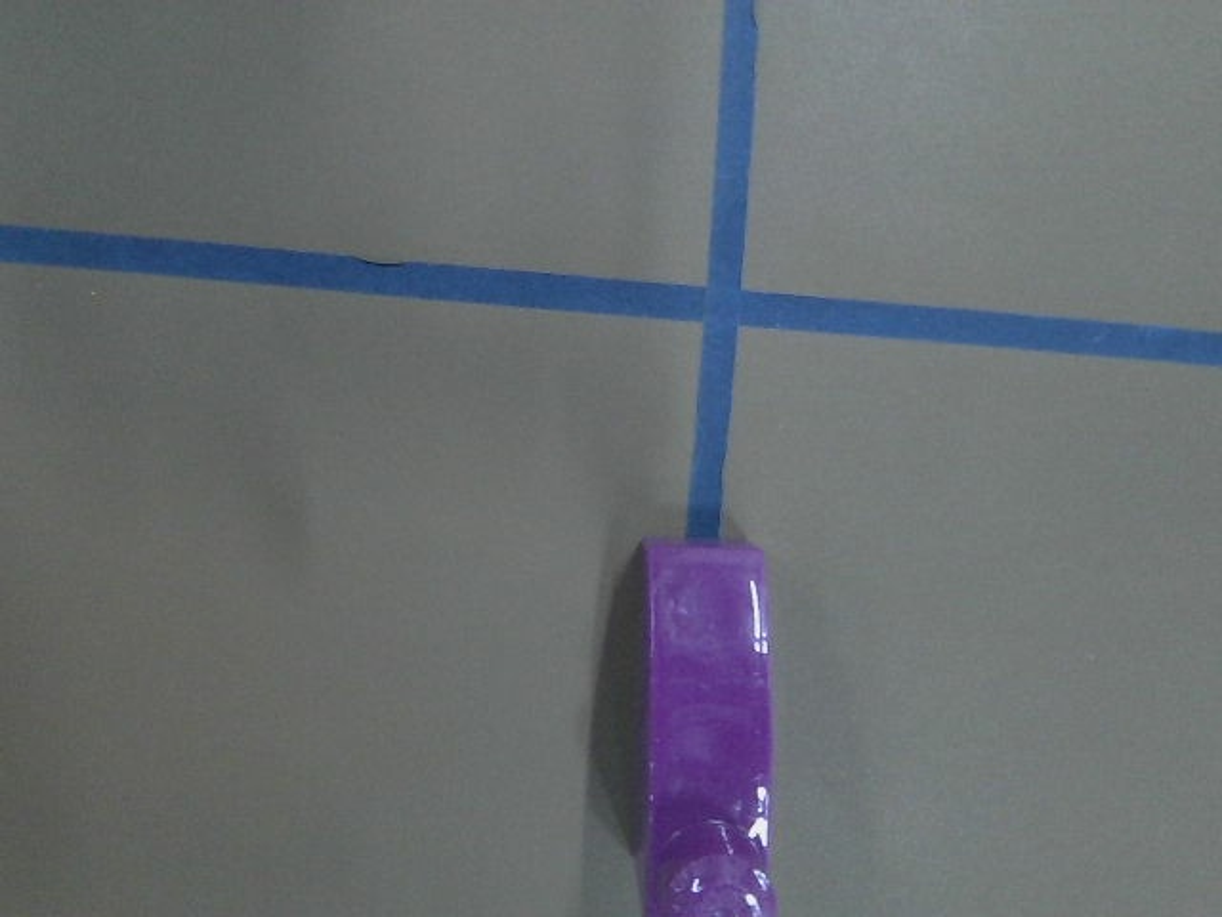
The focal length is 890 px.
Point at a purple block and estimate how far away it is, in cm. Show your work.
Location: (711, 698)
Edge pixels: (648, 728), (770, 728)
Apparent size = 770 - 648 = 122 px
Real size ~ 3.1 cm
Depth = focal length * real size / apparent size = 890 * 3.1 / 122 = 22.6 cm
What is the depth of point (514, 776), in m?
0.26
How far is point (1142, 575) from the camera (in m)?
0.26
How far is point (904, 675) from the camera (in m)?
0.26
